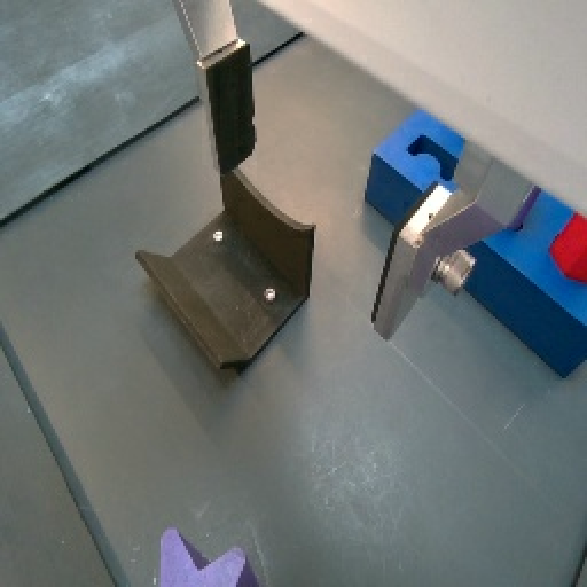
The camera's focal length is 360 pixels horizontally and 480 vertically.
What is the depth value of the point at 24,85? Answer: roughly 0.385 m
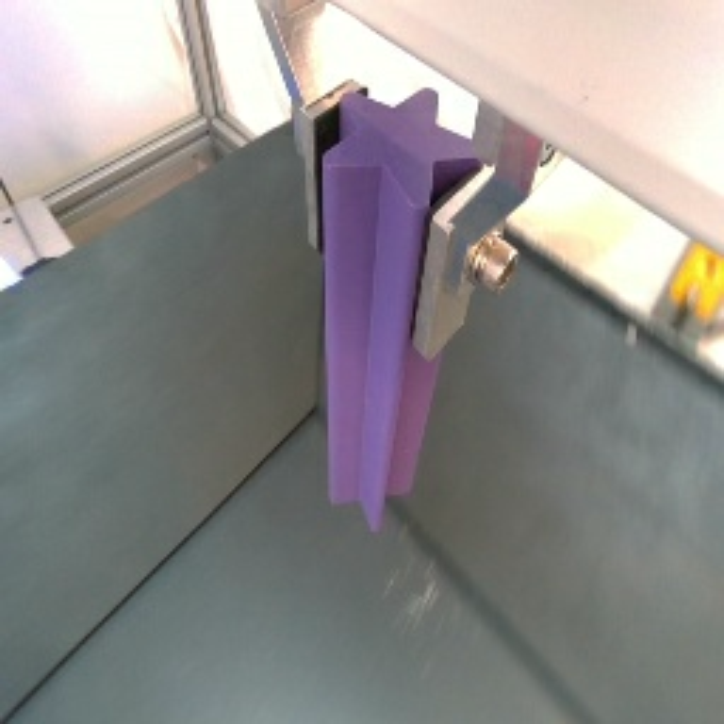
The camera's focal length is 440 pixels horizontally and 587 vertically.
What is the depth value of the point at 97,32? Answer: roughly 0.731 m
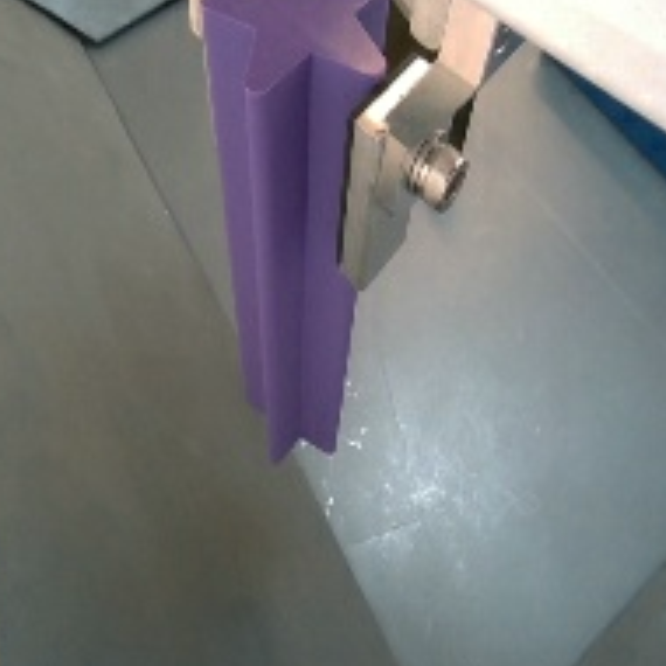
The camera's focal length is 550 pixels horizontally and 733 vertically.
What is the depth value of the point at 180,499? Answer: roughly 0.282 m
